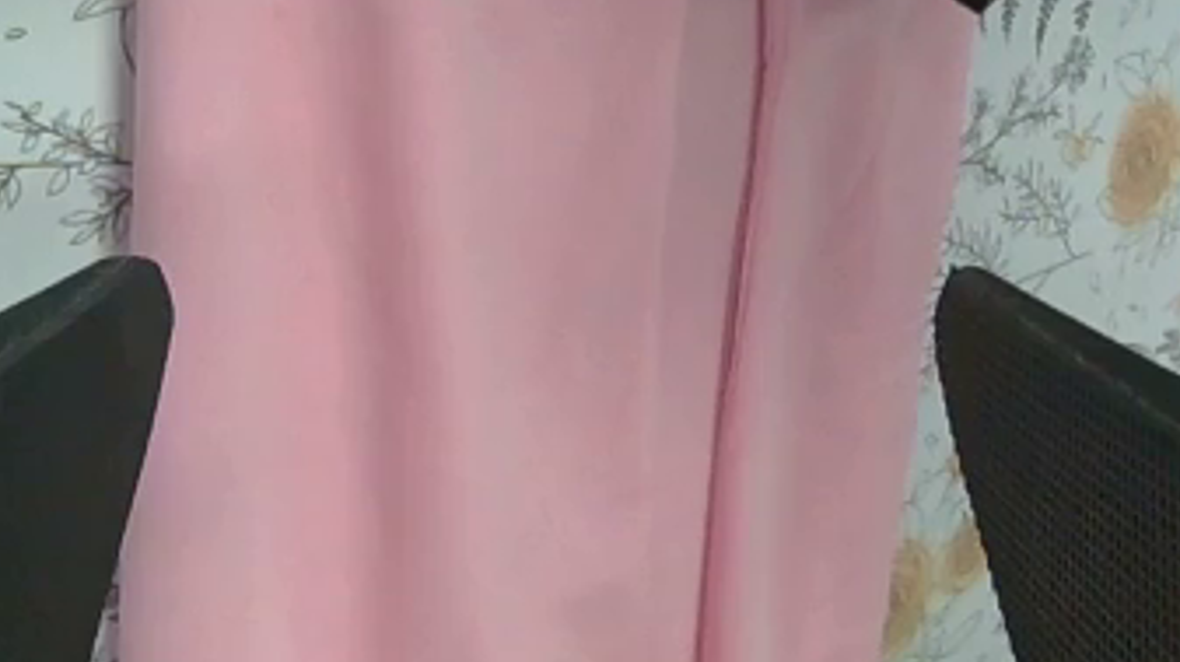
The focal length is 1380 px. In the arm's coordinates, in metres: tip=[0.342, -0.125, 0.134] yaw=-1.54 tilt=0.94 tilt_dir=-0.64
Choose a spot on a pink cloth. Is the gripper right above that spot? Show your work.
Pink cloth: at (554, 82)
Where the gripper would land: (115, 136)
Error right in the image ≈ 0.096 m
Error up in the image ≈ 0.000 m
Image right, in the arm's axes = (cos(yaw), sin(yaw)) = (cos(-1.54), sin(-1.54)) = (0.031, -1.000)
Image up, in the arm's axes = (-sin(yaw), cos(yaw)) = (1.000, 0.031)
Move = error right × image right + error up × image up = 0.096 × (0.031, -1.000) + 0.000 × (1.000, 0.031) = (0.003, -0.096) m
New position = tip + move = (0.342, -0.125) + (0.003, -0.096) = (0.345, -0.221) m
Distance to move = √(0.003² + (-0.096)²) = 0.096 m
Lined up (within 0.02 m)? 0.096 ≥ 0.02, so no
